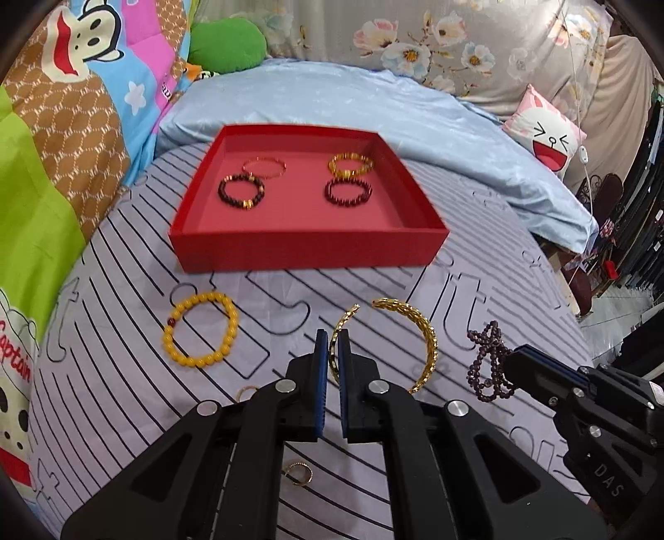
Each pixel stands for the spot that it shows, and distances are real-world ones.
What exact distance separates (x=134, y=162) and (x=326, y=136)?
319 millimetres

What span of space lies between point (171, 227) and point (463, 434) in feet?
0.702

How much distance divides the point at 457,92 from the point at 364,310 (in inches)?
49.89

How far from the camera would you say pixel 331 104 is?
468mm

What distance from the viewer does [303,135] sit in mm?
346

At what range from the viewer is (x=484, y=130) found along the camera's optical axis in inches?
27.89

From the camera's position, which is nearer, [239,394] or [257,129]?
[239,394]

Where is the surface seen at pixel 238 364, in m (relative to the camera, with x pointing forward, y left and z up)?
(0.166, 0.067, -0.068)

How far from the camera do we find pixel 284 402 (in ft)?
0.236

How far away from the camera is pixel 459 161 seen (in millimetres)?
417

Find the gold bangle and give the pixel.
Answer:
(419, 332)

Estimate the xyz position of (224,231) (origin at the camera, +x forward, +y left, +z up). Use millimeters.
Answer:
(174, 78, 28)

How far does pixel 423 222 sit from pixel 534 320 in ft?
0.602

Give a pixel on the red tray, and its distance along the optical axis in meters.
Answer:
(307, 249), 0.204 meters

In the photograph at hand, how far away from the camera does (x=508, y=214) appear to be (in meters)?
0.379

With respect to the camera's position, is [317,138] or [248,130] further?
[317,138]

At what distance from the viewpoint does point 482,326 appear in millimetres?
216

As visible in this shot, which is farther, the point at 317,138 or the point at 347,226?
the point at 317,138

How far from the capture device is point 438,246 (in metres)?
0.226
